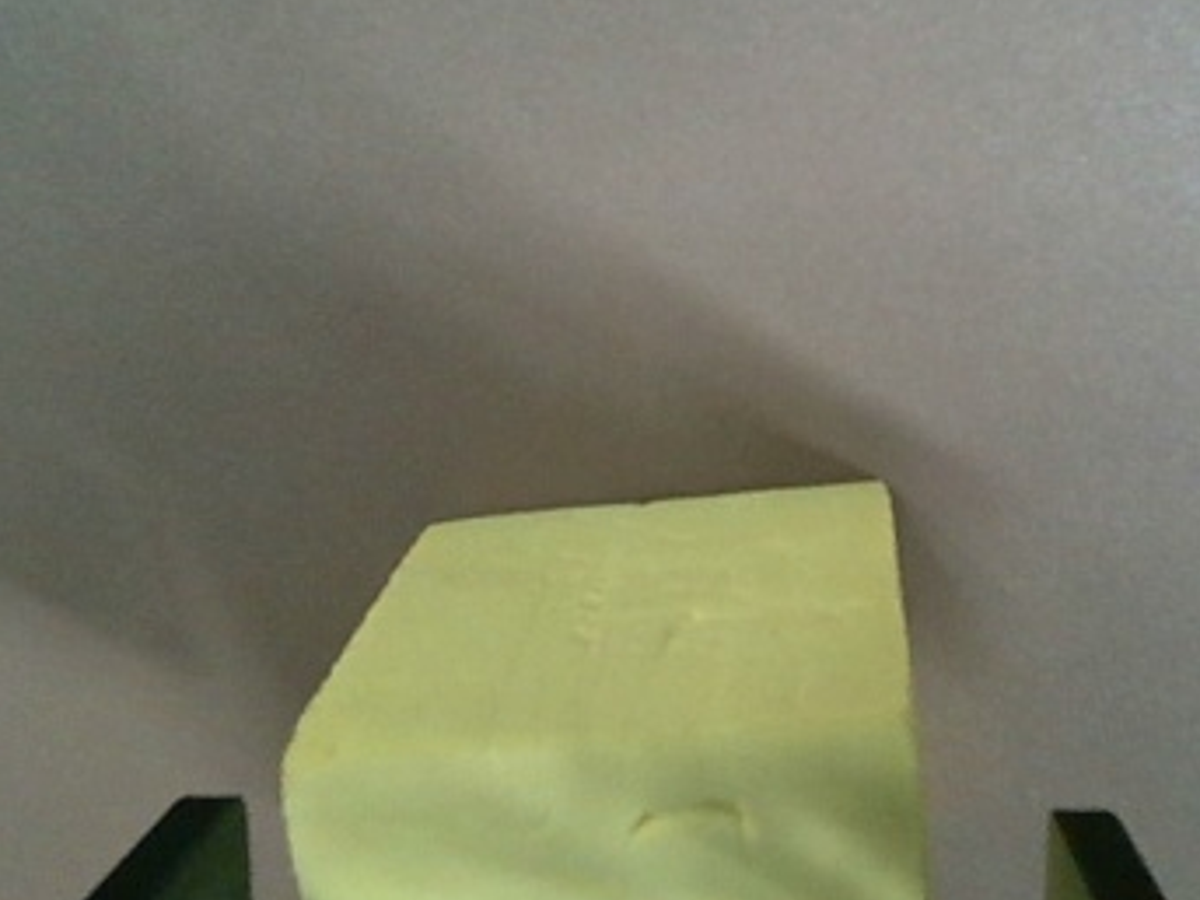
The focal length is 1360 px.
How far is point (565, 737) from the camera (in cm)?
12.7
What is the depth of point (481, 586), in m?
0.162
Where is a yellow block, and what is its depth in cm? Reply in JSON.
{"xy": [603, 772], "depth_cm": 12.5}
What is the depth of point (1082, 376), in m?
0.175
